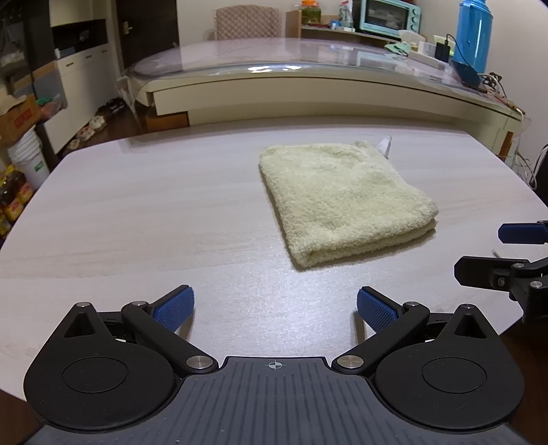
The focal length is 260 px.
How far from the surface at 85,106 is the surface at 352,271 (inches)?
About 111.3 inches.
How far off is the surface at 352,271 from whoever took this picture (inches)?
About 7.0 inches.
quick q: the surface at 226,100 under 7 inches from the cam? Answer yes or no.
No.
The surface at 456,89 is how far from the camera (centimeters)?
About 36.6 centimeters.
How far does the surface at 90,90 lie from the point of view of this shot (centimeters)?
About 187.5 centimeters.
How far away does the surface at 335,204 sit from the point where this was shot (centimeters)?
About 20.1 centimeters.
